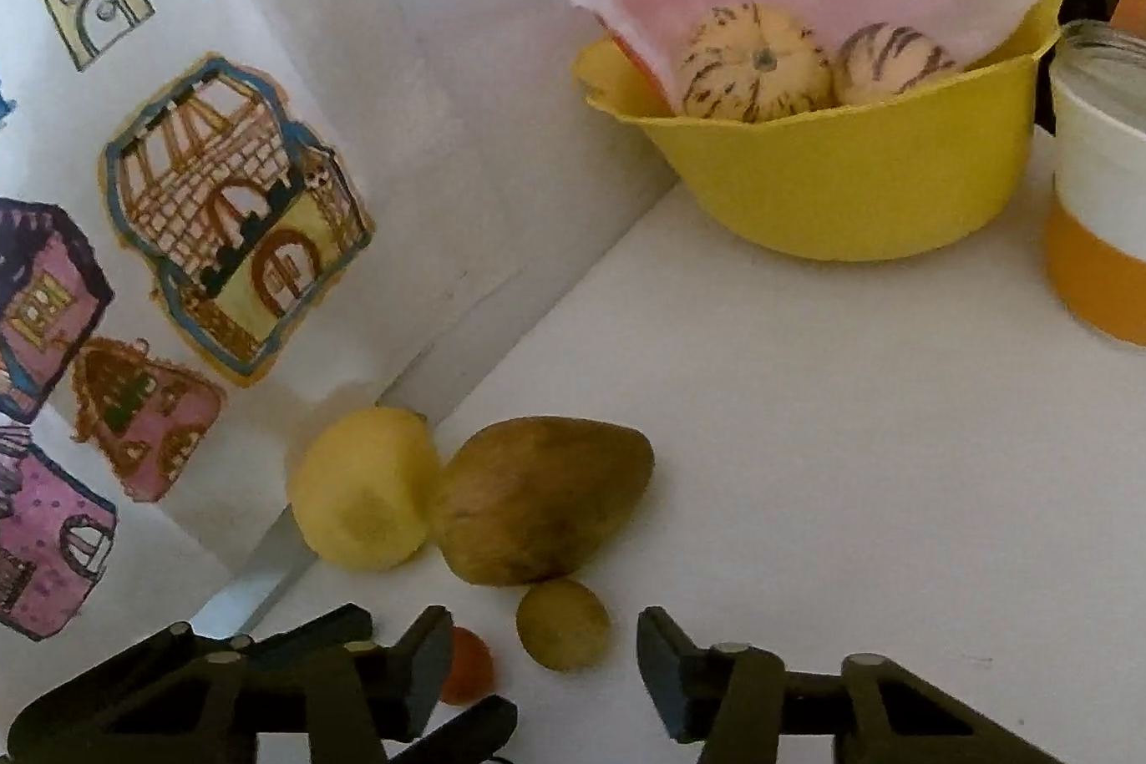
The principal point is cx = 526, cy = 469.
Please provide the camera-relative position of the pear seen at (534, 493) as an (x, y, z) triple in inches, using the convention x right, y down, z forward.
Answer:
(-0.1, 0.2, 6.9)
